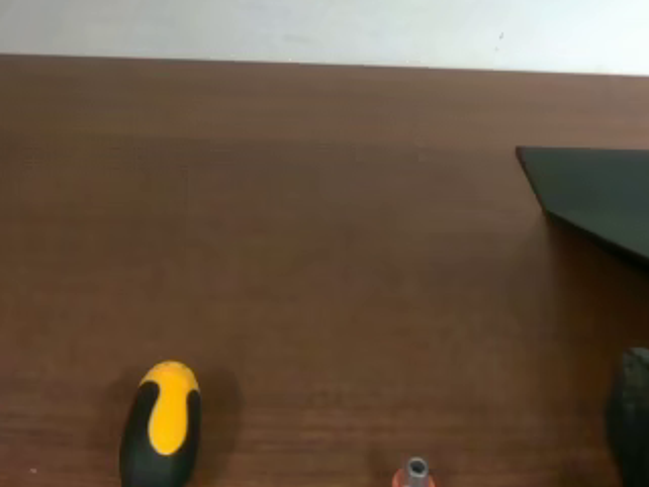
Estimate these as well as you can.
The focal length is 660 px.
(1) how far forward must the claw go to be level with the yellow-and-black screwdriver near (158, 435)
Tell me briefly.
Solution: 0.103 metres forward.
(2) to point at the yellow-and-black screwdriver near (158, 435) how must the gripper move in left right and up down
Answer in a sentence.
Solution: Jog 0.053 metres to the left and 0.130 metres down.
